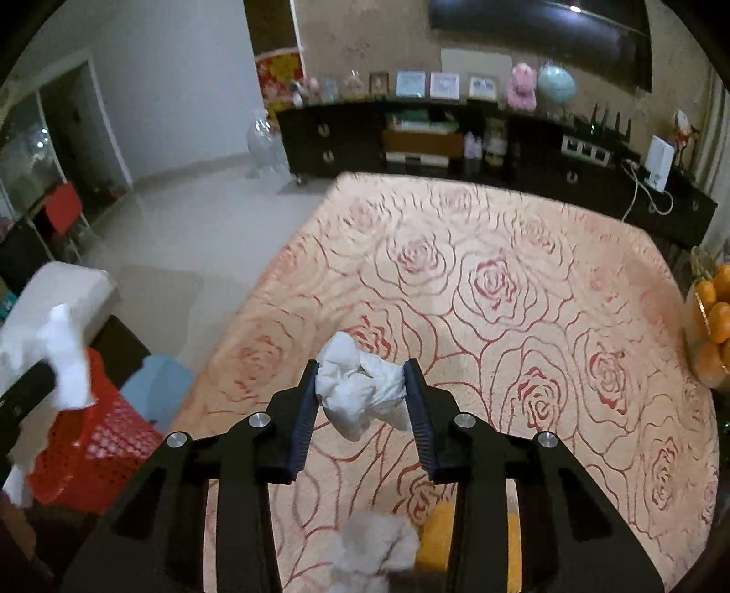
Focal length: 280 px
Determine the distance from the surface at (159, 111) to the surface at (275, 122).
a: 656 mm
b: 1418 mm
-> b
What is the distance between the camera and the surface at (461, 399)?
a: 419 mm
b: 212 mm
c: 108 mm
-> b
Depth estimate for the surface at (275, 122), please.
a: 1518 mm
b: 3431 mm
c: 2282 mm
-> a
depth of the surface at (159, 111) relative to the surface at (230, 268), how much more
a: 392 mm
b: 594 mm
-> b
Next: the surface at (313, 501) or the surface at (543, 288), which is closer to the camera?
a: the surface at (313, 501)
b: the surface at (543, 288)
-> a
